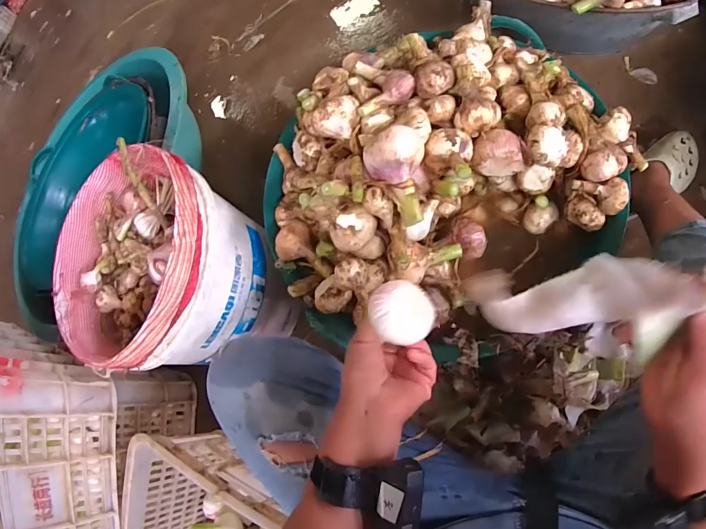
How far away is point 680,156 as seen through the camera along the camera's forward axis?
575 mm

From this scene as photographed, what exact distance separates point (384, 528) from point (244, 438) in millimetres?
204

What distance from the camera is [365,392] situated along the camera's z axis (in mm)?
341

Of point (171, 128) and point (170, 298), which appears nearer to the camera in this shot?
point (170, 298)

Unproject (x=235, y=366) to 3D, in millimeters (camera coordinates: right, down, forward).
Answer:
(-134, 110, 453)

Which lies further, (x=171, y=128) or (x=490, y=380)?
(x=171, y=128)

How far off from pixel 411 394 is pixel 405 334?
5.7cm

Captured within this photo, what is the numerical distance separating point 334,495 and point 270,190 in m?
0.487

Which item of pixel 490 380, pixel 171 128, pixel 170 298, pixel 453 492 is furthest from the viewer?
pixel 171 128

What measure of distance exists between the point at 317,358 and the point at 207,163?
0.725 metres

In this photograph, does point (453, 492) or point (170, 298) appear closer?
point (453, 492)

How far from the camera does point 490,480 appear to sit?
15.96 inches

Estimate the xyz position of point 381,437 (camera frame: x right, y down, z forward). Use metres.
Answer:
(0.019, 0.140, 0.324)

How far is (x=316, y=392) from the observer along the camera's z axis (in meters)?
0.435

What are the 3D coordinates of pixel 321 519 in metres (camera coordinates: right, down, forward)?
(-0.036, 0.203, 0.299)

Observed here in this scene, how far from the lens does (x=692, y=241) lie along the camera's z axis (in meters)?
0.395

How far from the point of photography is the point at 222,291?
55.1cm

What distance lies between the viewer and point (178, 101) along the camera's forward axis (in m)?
0.772

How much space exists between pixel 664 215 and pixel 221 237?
0.620 m

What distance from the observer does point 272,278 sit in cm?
68.3

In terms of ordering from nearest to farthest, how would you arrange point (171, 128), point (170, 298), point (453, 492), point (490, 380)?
point (453, 492), point (170, 298), point (490, 380), point (171, 128)

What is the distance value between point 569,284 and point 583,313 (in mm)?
21

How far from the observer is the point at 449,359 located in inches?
22.26
